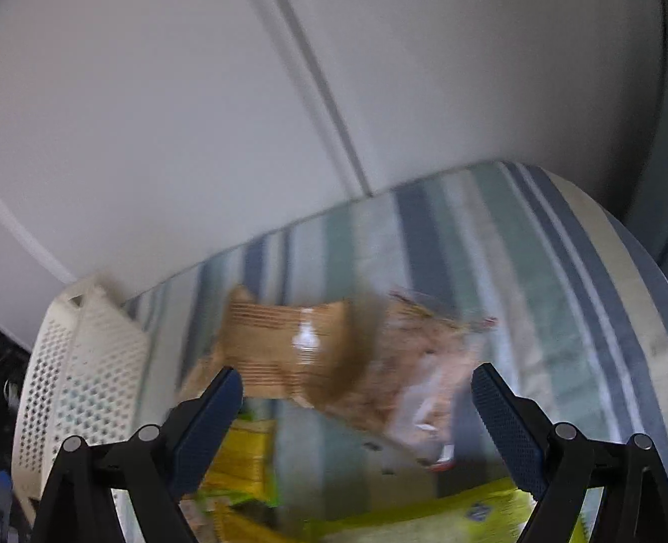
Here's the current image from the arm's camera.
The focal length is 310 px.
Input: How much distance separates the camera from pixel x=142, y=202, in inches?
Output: Depth: 10.7in.
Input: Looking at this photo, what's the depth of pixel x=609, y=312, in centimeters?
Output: 17.2cm or so.
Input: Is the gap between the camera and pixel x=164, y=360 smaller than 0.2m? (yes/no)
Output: no
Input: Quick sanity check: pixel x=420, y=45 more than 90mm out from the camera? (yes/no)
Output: yes
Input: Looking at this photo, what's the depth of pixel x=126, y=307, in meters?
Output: About 0.419m.
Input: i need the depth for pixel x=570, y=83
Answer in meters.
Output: It's 0.195m away.
